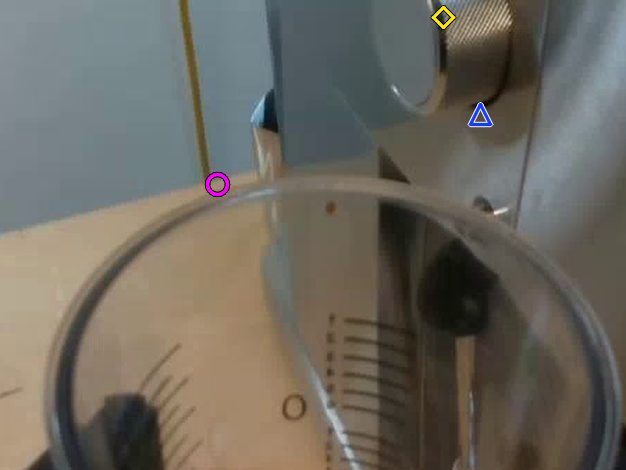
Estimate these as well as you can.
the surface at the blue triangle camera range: 0.187 metres
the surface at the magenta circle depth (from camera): 0.594 metres
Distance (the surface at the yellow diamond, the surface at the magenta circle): 0.439 metres
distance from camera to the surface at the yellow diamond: 0.165 metres
